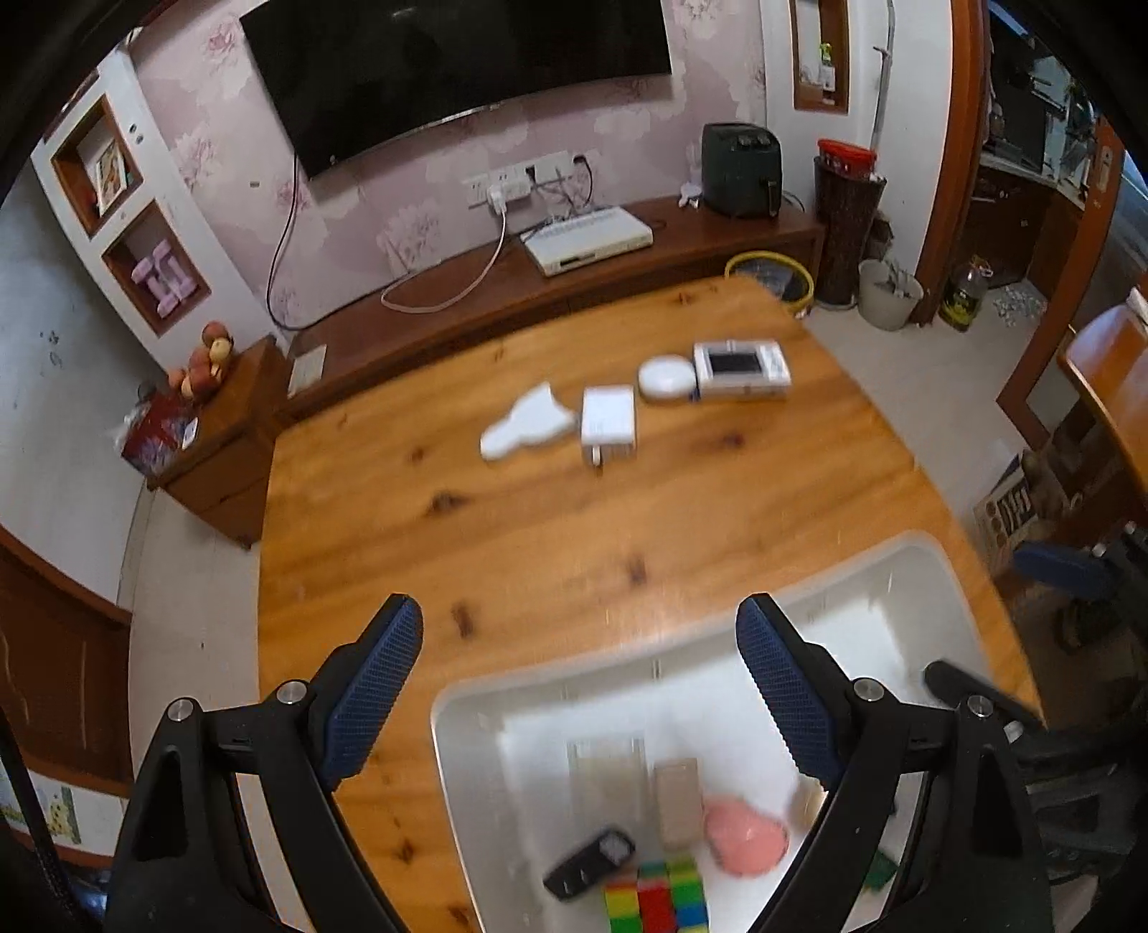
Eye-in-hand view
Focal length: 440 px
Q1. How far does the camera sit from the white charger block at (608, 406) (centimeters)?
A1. 36.8 cm

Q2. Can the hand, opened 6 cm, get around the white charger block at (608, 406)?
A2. yes

